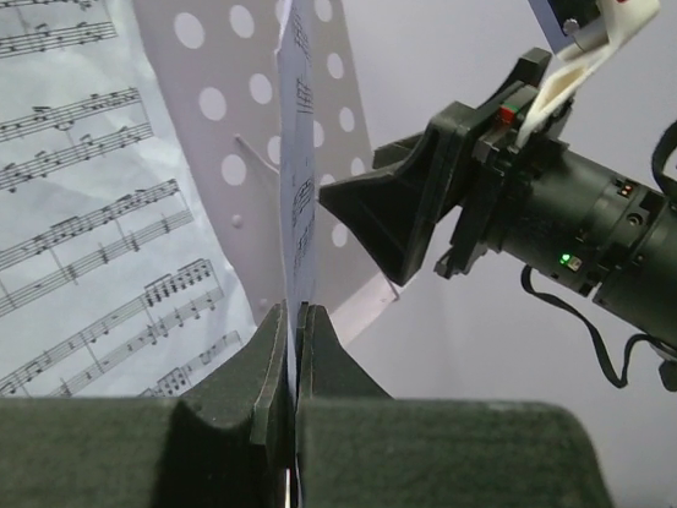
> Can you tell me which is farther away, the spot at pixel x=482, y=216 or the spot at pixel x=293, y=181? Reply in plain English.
Measured from the camera, the farther of the spot at pixel x=482, y=216 and the spot at pixel x=293, y=181 is the spot at pixel x=482, y=216.
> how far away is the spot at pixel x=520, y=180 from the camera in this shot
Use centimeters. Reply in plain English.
The depth of the spot at pixel x=520, y=180 is 21.6 centimetres.
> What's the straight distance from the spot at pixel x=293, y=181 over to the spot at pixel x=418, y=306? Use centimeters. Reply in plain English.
The distance of the spot at pixel x=293, y=181 from the spot at pixel x=418, y=306 is about 62.5 centimetres.
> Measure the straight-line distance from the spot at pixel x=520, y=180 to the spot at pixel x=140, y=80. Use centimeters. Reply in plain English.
Between the spot at pixel x=520, y=180 and the spot at pixel x=140, y=80, the distance is 19.4 centimetres.
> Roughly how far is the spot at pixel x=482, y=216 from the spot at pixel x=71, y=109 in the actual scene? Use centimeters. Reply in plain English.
The spot at pixel x=482, y=216 and the spot at pixel x=71, y=109 sit about 20.0 centimetres from each other.
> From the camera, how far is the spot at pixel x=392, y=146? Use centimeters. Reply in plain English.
The camera is separated from the spot at pixel x=392, y=146 by 32.0 centimetres.
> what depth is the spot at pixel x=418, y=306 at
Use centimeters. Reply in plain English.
Measured from the camera, the spot at pixel x=418, y=306 is 71.3 centimetres away.
